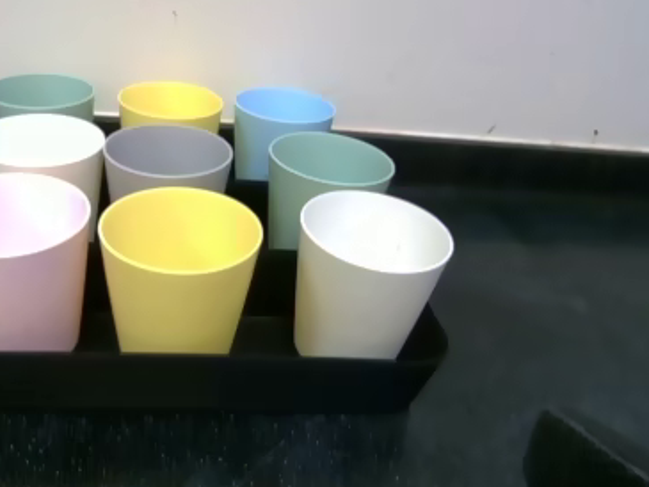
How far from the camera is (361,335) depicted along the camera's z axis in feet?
0.92

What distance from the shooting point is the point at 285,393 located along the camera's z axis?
0.919 ft

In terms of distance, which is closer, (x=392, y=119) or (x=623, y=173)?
(x=392, y=119)

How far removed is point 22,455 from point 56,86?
0.878 ft

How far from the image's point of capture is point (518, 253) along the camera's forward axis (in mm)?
482

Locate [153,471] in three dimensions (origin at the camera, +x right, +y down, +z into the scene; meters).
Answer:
(-0.076, 0.102, 0.246)

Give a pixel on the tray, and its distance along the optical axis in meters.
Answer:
(166,374), 0.257 meters

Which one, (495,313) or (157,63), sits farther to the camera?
(157,63)

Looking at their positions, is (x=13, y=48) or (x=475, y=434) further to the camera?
(x=13, y=48)

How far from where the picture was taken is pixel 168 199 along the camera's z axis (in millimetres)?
279

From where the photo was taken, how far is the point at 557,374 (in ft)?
1.19

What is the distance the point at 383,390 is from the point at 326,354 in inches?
1.28

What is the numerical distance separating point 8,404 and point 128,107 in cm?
20.7

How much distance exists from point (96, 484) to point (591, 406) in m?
0.27

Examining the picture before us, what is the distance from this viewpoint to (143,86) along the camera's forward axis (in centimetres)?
40.1

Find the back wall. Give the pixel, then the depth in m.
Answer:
(470, 20), 0.488 m

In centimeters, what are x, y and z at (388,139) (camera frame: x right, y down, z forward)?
(5.2, -8.9, 51.2)

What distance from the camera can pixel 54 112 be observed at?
354mm

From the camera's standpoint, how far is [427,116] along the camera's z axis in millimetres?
524
